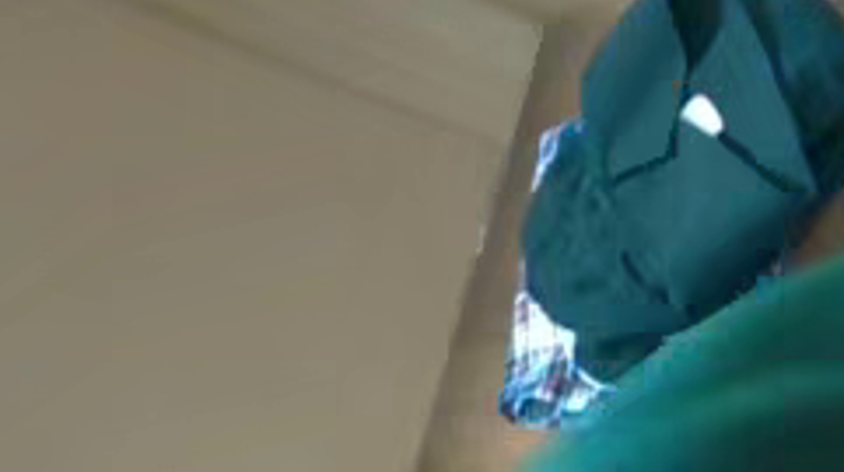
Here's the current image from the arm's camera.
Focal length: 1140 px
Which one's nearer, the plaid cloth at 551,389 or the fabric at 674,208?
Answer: In this photo, of the plaid cloth at 551,389 and the fabric at 674,208, the one closer to the camera is the fabric.
